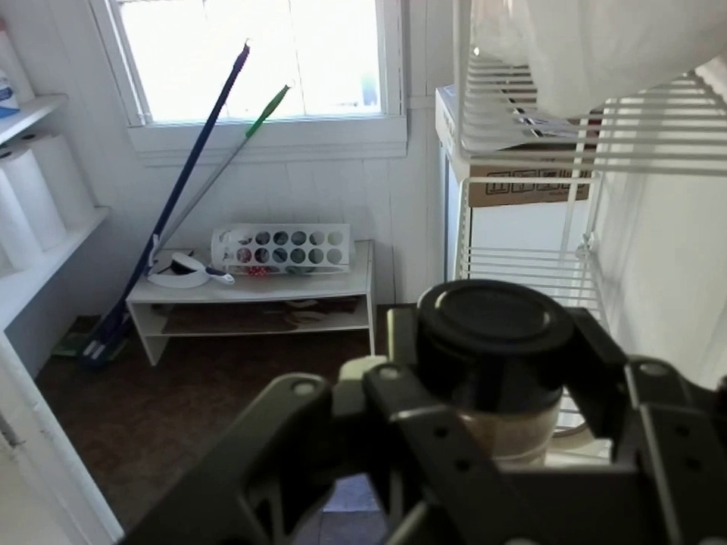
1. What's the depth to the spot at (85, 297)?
Close to 84.5 in.
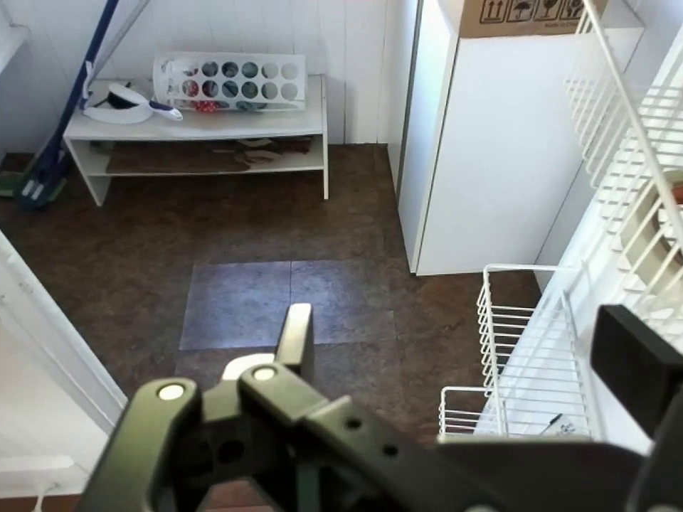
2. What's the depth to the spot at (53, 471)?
Close to 42.8 in.
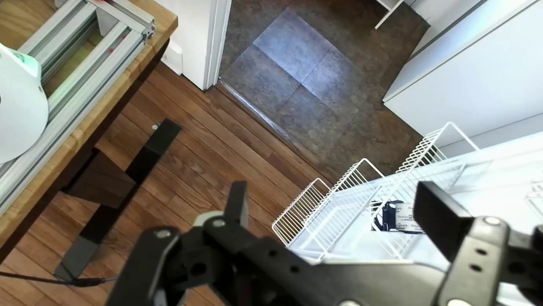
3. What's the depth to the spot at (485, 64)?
Close to 41.4 in.
